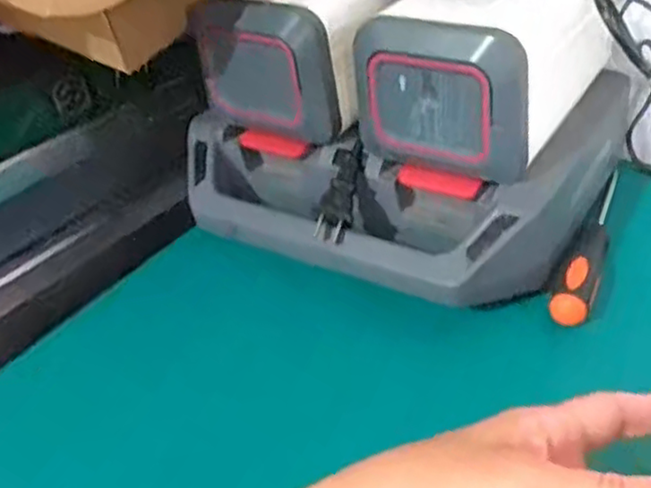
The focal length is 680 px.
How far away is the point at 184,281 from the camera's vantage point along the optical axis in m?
0.503

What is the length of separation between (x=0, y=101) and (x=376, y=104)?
40.5 cm

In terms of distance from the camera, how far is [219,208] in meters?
0.504

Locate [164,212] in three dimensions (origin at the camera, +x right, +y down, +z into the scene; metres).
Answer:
(-0.141, -0.028, 0.631)

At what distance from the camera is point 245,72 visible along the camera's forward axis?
18.43 inches

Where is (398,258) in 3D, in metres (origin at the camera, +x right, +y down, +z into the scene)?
(0.046, 0.009, 0.417)

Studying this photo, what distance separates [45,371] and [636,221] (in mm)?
413

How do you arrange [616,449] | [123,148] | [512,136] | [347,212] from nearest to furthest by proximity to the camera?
[616,449] → [512,136] → [347,212] → [123,148]

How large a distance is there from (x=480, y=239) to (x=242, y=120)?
208mm

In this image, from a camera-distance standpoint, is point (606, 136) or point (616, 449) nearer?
point (616, 449)

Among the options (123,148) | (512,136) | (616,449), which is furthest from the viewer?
(123,148)

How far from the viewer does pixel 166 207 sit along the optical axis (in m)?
0.630

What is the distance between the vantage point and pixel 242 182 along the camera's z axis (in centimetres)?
51.6

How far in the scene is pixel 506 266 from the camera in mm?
396

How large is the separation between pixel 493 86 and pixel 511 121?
23 mm

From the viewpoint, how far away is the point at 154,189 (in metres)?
0.617

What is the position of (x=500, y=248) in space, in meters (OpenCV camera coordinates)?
(0.102, 0.003, 0.388)

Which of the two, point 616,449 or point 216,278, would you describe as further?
point 216,278

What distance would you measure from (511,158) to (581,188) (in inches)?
3.25

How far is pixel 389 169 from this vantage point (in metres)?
0.450

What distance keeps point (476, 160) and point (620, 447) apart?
18.7 centimetres

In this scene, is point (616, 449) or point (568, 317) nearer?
point (616, 449)

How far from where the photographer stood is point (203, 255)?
50.0 cm
